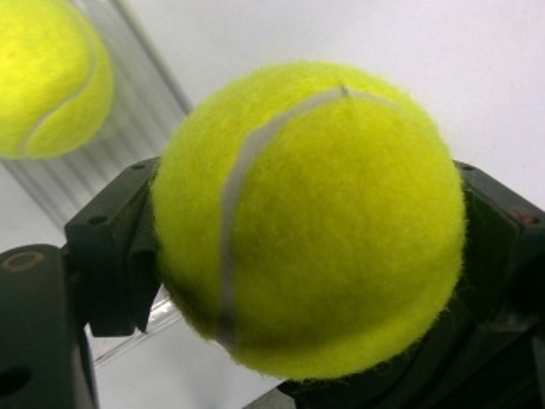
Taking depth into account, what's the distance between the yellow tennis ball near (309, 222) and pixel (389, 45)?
19.7 centimetres.
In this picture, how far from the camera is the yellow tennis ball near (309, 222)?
5.3 centimetres.
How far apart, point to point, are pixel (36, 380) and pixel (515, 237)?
8.3 centimetres.
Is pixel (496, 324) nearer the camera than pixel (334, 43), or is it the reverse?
Pixel (496, 324).
